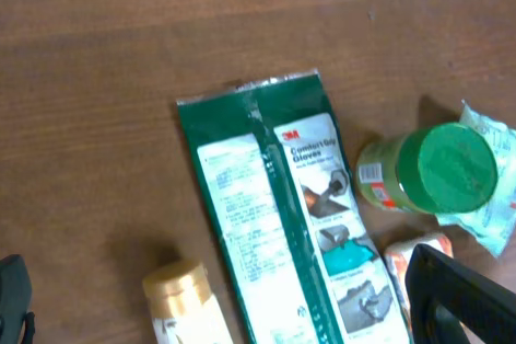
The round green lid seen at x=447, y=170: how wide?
Around 0.073 meters
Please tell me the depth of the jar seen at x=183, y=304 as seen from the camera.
Around 0.249 meters
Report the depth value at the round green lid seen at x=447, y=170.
Around 0.253 meters
